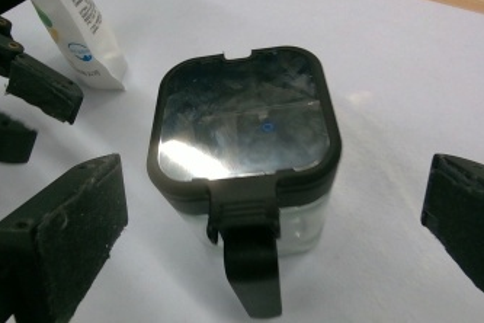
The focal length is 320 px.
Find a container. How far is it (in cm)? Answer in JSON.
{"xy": [246, 134], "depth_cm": 12.1}
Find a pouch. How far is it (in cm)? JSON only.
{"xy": [79, 32], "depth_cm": 22.8}
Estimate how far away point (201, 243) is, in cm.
18.4
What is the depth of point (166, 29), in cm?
31.6
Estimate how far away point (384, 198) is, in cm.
18.6
